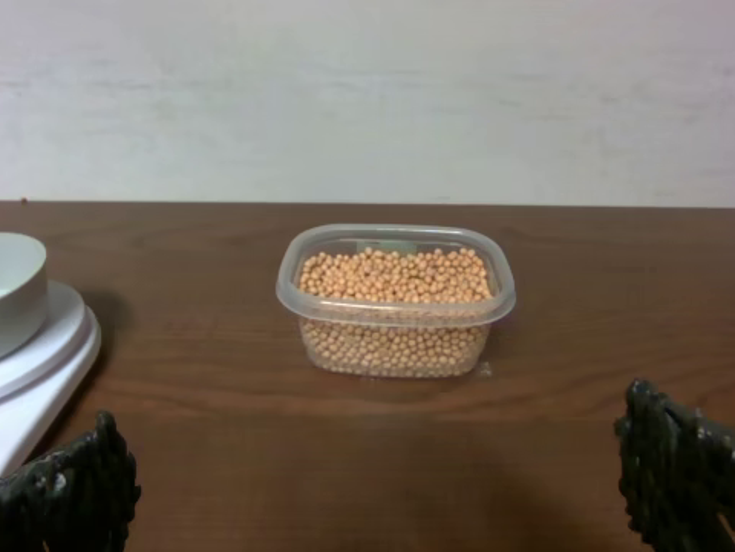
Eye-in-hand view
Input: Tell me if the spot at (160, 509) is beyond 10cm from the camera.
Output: Yes
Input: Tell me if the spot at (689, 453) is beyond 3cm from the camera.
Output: Yes
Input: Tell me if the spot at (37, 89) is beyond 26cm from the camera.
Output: Yes
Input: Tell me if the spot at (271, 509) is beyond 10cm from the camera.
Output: Yes
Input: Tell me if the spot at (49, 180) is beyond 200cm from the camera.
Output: No
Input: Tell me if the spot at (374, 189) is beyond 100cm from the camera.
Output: No
